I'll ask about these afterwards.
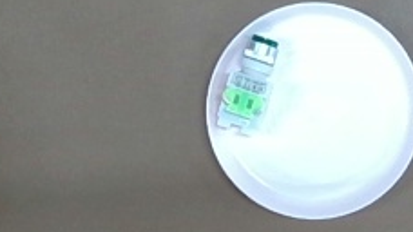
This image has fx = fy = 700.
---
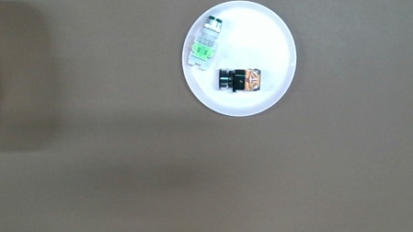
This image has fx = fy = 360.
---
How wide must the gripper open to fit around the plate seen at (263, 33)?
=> 187 mm
